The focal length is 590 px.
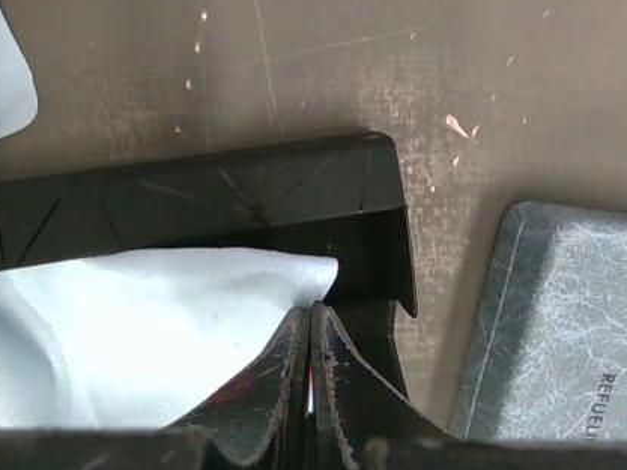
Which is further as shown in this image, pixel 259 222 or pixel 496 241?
pixel 496 241

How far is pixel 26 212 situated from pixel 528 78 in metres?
0.152

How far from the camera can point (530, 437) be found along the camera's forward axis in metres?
0.178

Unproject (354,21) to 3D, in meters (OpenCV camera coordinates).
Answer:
(0.012, -0.063, 0.174)

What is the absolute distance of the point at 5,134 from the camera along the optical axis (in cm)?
17.1

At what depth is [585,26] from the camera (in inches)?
7.18

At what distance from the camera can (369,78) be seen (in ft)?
0.588

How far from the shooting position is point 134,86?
17.2 cm

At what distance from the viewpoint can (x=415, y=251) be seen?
19.5cm

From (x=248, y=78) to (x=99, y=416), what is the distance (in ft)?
0.362

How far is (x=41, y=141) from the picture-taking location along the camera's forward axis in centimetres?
17.3

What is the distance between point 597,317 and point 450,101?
0.079 metres

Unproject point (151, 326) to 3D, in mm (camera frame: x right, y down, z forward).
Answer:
(-45, 26, 165)

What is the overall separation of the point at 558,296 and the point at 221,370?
0.324 ft

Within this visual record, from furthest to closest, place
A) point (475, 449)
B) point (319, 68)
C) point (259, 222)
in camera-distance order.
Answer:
point (319, 68) → point (259, 222) → point (475, 449)

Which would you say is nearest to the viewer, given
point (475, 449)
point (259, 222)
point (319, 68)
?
point (475, 449)

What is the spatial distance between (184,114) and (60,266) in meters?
0.056

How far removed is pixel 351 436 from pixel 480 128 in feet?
0.447

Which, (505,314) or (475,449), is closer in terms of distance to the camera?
(475,449)

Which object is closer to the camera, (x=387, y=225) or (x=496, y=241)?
(x=387, y=225)

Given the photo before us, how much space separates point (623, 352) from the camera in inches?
6.83

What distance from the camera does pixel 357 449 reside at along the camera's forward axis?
0.069m

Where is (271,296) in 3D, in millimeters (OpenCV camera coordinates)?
(-11, 15, 149)
